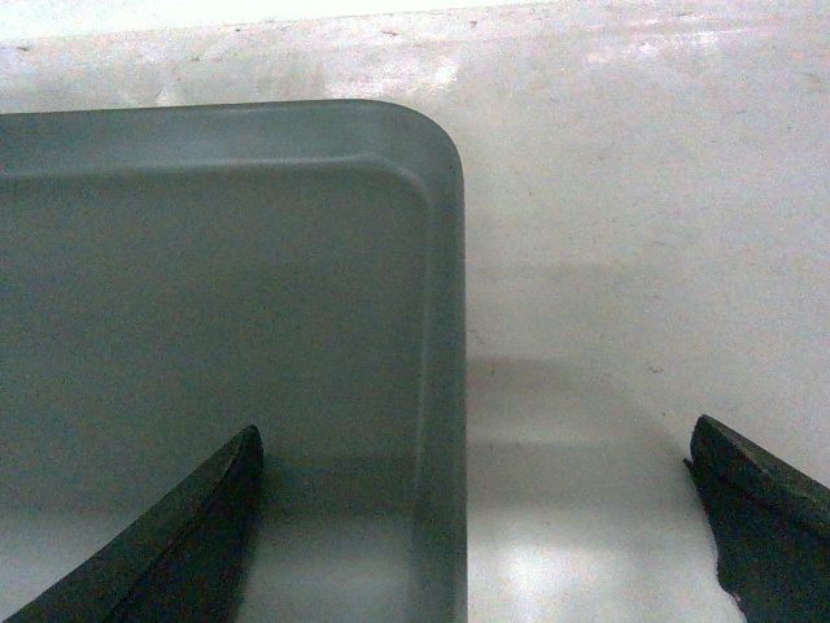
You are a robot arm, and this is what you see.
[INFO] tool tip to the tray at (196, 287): 3.3 in
